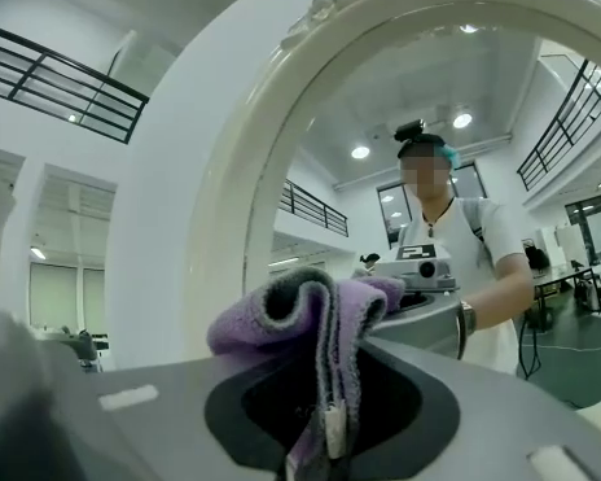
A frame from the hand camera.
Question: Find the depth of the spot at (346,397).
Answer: Approx. 7.6 centimetres

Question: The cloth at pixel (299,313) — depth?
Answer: Approx. 8.4 centimetres

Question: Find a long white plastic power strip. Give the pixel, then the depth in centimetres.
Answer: No long white plastic power strip in view

